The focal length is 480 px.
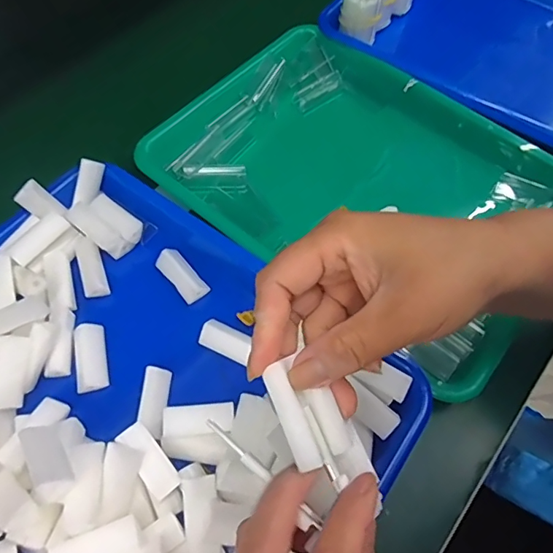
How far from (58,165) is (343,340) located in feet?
7.08

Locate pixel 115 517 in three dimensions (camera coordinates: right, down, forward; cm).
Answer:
(-8.8, 13.2, 27.5)

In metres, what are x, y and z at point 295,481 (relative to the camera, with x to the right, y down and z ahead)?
(0.008, 0.083, 0.201)

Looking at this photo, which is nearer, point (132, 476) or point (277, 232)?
point (132, 476)

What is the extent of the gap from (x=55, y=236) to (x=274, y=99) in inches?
9.38

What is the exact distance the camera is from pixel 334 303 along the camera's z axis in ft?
0.77

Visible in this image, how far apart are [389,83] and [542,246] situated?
302 mm

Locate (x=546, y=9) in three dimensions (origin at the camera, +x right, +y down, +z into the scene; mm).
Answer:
(322, -319, 552)

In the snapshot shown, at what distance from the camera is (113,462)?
0.29 m

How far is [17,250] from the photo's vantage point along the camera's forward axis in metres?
0.35

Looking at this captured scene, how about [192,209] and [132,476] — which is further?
[192,209]

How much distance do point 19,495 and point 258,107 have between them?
36.1 cm

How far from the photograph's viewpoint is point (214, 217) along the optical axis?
38.5 centimetres

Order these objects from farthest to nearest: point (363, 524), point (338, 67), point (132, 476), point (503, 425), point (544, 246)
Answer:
point (338, 67) → point (503, 425) → point (132, 476) → point (544, 246) → point (363, 524)

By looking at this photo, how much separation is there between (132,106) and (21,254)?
1.96 metres

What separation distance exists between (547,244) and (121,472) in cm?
25.8

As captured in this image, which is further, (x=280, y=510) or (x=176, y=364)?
(x=176, y=364)

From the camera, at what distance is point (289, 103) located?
1.538 feet

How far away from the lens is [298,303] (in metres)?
0.23

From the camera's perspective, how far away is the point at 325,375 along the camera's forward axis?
0.664ft

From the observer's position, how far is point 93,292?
1.201 ft

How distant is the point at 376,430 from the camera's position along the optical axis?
314 millimetres

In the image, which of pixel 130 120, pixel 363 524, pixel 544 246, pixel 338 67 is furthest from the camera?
pixel 130 120
